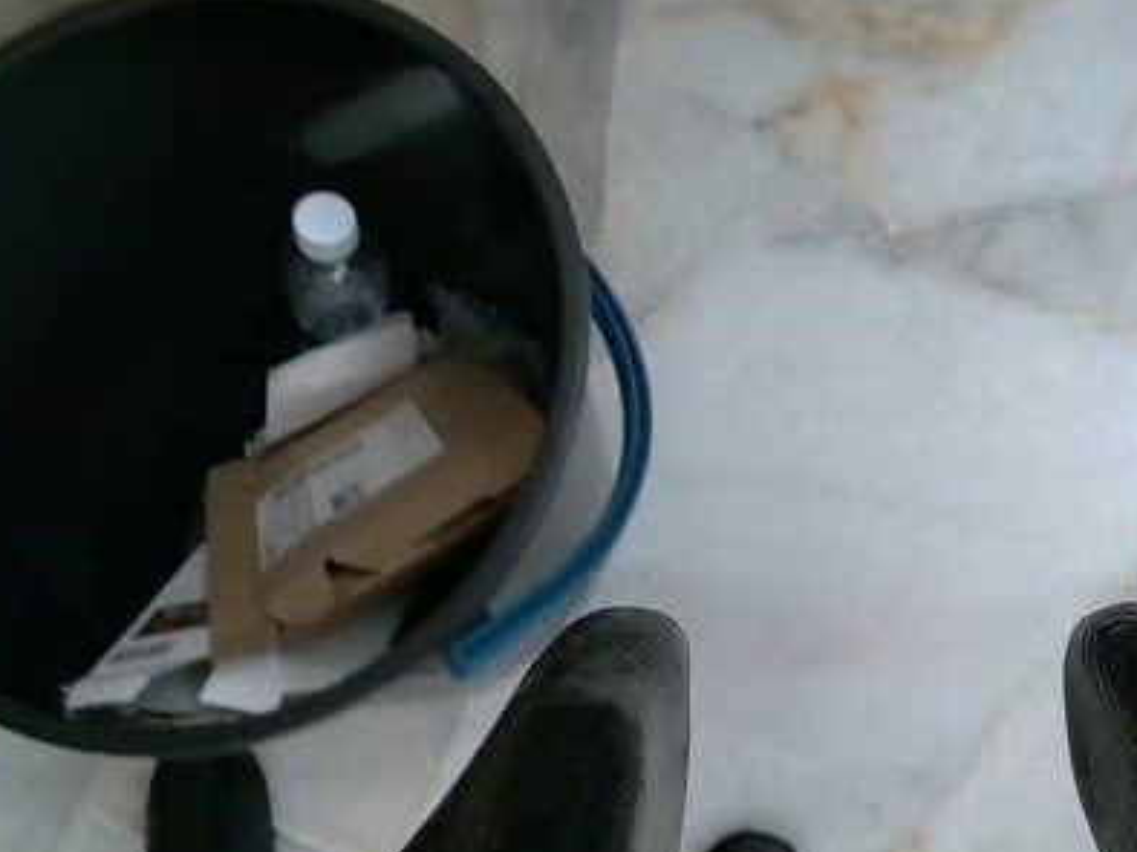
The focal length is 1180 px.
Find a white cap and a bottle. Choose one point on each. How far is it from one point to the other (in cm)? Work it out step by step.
White cap: at (321, 212), depth: about 51.3 cm
Bottle: at (336, 281), depth: about 53.6 cm
Offset in the image plane: about 2.5 cm
Depth offset = 53.6 - 51.3 = 2.3 cm
Straight-line distance = sqrt(offset in the image plane^2 + depth offset^2) = sqrt(2.5^2 + 2.3^2) = 3.4 cm
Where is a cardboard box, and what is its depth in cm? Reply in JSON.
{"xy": [336, 515], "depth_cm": 47.9}
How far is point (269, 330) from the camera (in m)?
0.59
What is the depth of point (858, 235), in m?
0.67
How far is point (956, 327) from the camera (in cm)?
66.0
